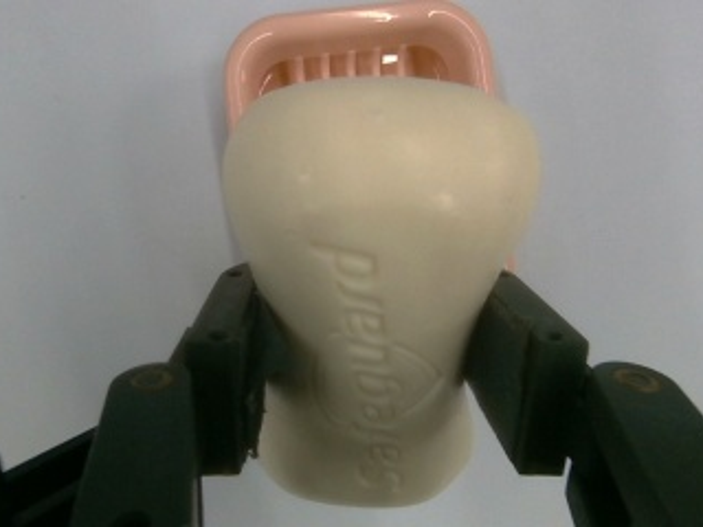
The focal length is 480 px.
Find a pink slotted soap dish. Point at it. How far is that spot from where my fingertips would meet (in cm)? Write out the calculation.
Where the fingertips would meet: pixel (355, 291), depth ~ 11.2 cm
Pink slotted soap dish: pixel (359, 51), depth ~ 16.4 cm
Forward = object depth - fingertip depth = 16.4 - 11.2 = 5.2 cm
Right of the fingertips ~ 0.5 cm
Down from the fingertips ~ -8.0 cm
Straight-line distance = sqrt(forward**2 + right**2 + down**2) = sqrt(5.2**2 + 0.5**2 + (-8.0)**2) = 9.6 cm
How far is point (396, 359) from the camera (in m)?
0.082
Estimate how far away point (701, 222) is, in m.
0.198
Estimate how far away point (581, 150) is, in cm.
18.8
